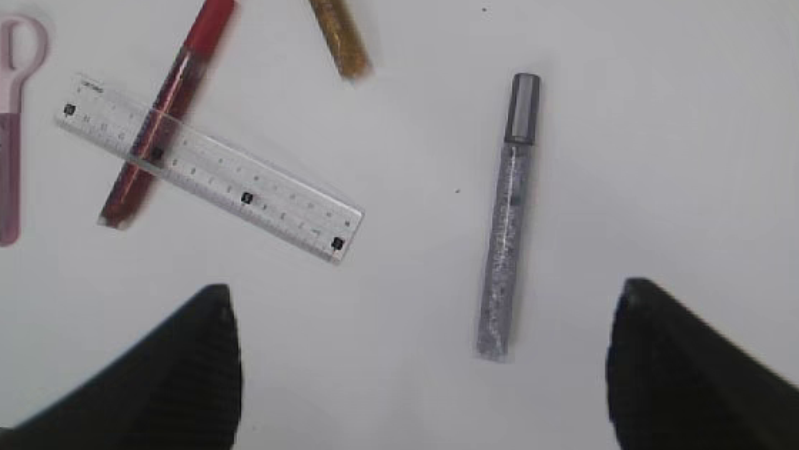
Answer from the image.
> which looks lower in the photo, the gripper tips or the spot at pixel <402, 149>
the gripper tips
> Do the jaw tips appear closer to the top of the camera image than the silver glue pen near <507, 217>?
no
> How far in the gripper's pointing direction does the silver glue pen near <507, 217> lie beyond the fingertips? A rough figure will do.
17 cm
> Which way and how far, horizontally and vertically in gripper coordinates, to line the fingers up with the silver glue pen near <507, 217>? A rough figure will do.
right by 4 cm and down by 8 cm
